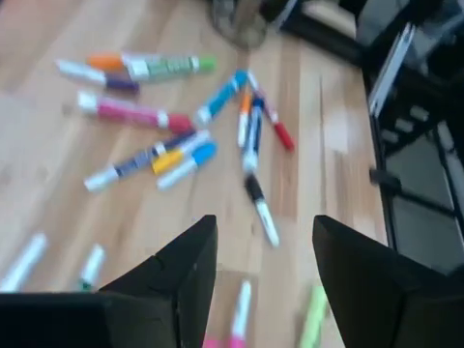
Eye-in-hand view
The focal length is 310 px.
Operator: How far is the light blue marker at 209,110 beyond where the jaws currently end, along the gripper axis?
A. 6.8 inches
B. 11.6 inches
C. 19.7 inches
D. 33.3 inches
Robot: B.
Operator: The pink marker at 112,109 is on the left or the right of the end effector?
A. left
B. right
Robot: A.
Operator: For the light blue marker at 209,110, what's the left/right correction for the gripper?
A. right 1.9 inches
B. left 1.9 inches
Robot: B.
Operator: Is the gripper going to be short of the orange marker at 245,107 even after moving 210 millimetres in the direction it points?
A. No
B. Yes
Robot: B.
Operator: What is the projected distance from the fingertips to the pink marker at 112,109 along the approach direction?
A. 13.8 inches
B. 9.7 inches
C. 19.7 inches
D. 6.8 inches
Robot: B.
